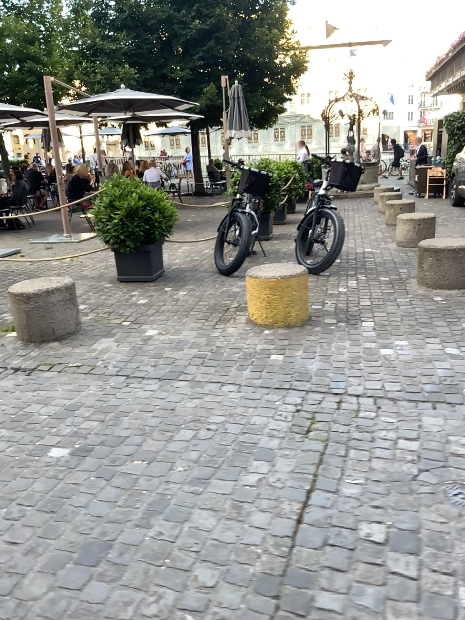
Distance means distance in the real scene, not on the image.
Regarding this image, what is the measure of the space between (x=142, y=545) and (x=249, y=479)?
1.74 feet

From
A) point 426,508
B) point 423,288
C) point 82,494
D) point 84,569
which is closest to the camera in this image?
point 84,569

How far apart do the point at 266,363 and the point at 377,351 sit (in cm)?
77

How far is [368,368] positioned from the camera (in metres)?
3.24

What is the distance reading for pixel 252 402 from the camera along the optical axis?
113 inches

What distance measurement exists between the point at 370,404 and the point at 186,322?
1928 millimetres

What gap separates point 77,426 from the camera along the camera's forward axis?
2.66m

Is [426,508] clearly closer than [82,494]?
Yes

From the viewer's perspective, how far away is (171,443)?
8.08ft

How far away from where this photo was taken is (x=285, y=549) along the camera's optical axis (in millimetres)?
1736

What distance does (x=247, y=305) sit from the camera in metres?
4.03

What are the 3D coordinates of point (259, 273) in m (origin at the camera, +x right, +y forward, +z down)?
(0.22, 4.03, -0.23)

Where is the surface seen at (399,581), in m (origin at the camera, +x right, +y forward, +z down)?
(0.52, 1.59, 0.86)

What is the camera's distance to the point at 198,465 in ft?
7.45

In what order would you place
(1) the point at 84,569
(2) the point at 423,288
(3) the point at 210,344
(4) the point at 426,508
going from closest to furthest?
(1) the point at 84,569
(4) the point at 426,508
(3) the point at 210,344
(2) the point at 423,288

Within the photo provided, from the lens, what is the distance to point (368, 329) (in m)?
3.89

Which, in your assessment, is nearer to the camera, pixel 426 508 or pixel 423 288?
pixel 426 508

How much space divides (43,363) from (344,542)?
2.53 metres

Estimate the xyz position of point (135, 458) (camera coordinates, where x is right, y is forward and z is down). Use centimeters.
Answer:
(-43, 234, 70)

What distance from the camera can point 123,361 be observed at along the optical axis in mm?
3553

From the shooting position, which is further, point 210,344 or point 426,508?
point 210,344

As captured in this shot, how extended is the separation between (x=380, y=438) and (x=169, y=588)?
123cm

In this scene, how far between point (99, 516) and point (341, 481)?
96 centimetres
